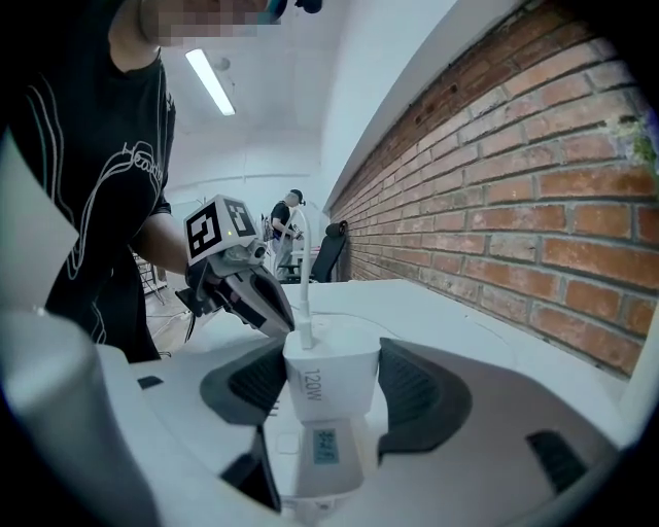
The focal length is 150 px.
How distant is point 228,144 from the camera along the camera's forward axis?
2.330 m

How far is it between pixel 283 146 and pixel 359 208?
8.301 ft

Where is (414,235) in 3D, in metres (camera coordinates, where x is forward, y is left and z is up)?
(0.548, -0.320, 0.111)

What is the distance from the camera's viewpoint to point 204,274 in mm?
148

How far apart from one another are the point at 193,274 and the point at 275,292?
4.47 inches

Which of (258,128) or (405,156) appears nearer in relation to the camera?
(405,156)

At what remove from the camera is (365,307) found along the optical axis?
0.370 metres

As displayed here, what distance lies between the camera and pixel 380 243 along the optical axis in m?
0.843

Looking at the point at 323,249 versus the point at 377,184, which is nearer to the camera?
the point at 377,184

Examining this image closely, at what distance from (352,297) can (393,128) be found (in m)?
0.798

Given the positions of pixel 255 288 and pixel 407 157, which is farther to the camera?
pixel 407 157

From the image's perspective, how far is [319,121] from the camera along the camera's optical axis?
2363mm

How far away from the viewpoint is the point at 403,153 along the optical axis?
560mm

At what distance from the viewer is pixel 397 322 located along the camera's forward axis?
28.8cm

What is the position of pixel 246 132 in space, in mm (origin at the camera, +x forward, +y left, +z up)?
(2337, 1685, 2647)

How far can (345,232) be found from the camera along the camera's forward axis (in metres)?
1.569

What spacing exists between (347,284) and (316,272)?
1.084 meters

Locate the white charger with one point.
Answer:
(330, 380)
